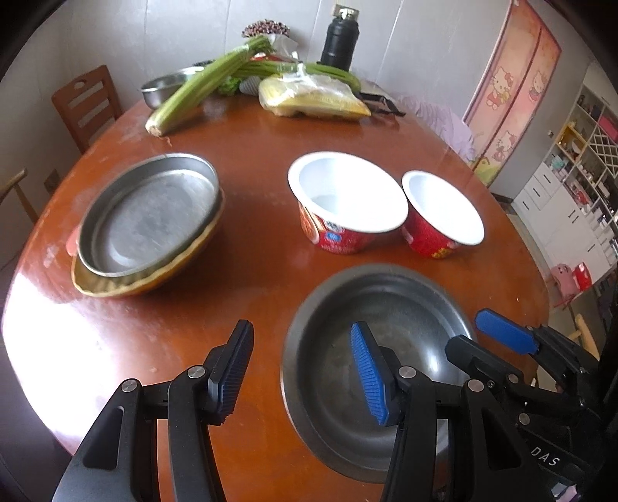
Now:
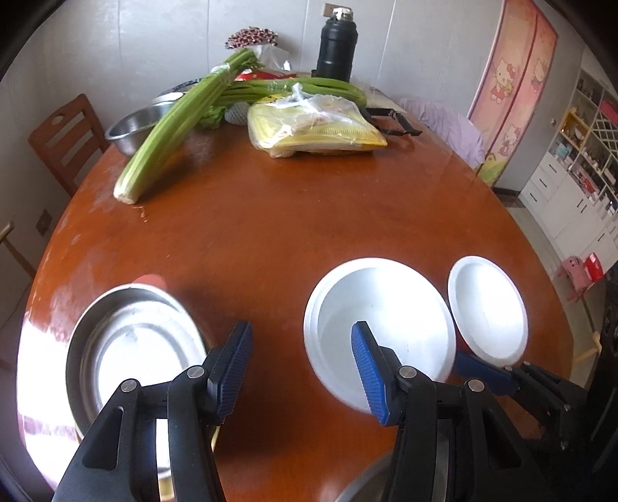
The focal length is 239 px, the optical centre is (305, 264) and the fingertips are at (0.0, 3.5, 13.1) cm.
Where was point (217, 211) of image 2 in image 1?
[230, 142]
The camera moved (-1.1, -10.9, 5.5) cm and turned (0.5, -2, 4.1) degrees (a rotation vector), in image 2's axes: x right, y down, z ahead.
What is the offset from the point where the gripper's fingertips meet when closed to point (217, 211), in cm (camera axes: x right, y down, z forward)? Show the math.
Same point in image 1: (230, 142)
Lens distortion: too large to triangulate
Estimated depth ≈ 26.1 cm
Right of the camera ≈ -10.2 cm
Down from the camera ≈ -6.2 cm
From the fingertips = (right, down, depth) − fingertips = (-10.2, -6.2, 26.1) − (0.0, 3.5, 13.1) = (-10.2, -9.7, 13.0) cm
Between the fingers? no
